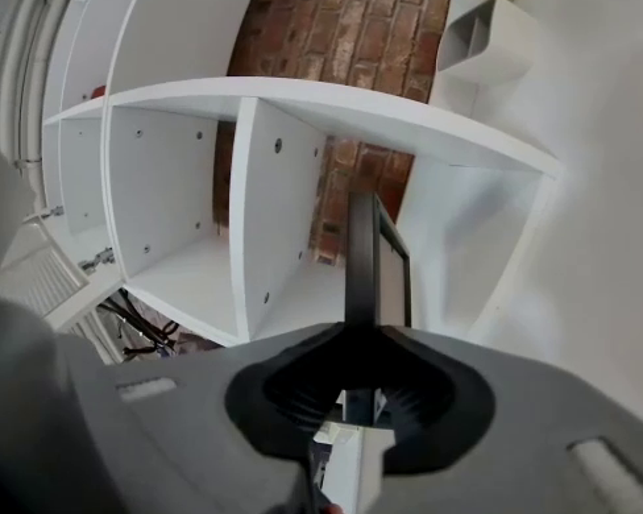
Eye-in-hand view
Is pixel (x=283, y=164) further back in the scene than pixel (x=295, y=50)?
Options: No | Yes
No
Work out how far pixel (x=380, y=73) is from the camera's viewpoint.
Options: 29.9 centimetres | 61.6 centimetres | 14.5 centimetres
29.9 centimetres
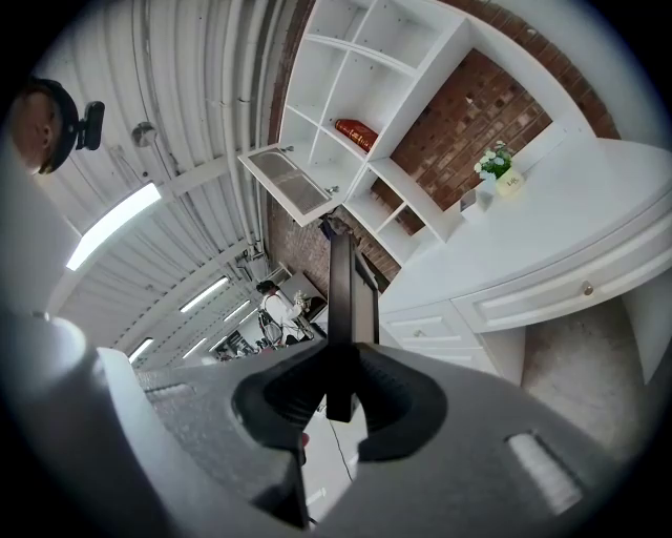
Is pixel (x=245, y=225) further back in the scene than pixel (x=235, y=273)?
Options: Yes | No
No
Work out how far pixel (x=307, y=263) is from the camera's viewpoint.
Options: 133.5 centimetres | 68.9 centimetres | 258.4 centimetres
258.4 centimetres
